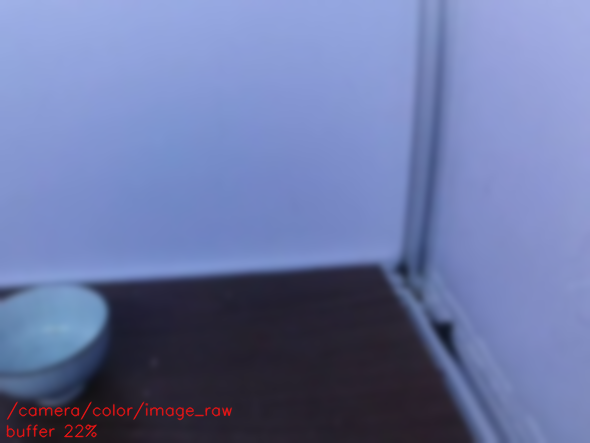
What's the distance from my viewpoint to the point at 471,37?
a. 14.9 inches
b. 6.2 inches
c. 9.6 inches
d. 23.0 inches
a
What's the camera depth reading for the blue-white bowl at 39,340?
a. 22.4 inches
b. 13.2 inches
b
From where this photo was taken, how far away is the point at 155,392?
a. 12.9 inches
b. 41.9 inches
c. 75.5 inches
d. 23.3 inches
a
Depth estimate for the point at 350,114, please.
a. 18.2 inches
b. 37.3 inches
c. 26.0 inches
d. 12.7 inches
a
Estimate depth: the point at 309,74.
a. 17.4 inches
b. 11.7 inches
a
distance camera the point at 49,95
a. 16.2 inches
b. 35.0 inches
a
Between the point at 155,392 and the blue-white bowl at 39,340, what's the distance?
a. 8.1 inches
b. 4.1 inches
b
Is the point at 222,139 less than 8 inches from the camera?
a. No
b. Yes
a
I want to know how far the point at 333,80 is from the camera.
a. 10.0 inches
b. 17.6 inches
b
